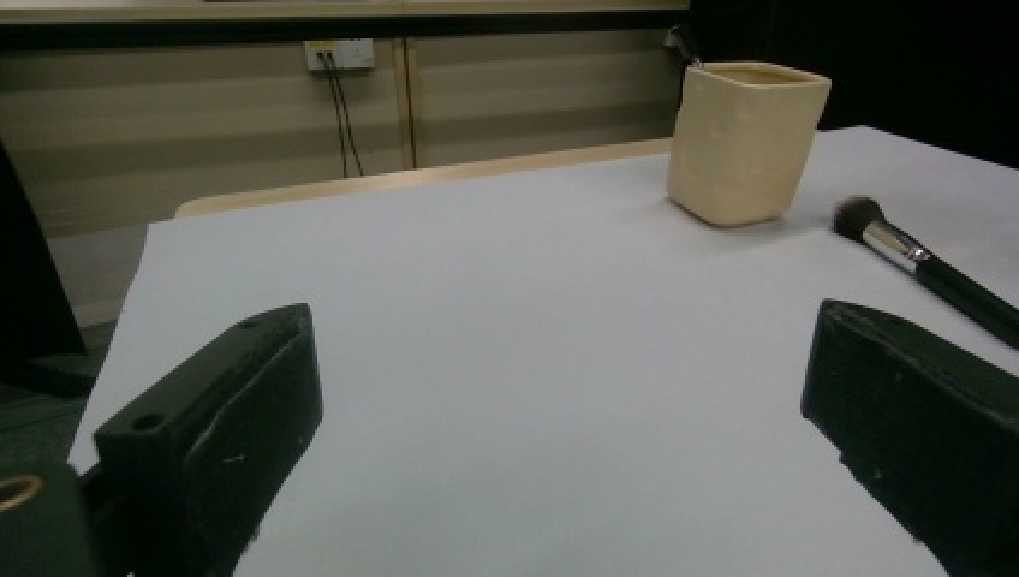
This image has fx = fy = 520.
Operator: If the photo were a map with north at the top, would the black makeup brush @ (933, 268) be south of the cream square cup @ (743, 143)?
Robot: yes
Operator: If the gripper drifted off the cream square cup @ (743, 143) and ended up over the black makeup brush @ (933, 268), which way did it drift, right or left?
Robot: right
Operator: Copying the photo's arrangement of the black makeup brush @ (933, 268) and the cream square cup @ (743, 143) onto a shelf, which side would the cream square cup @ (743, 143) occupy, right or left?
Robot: left
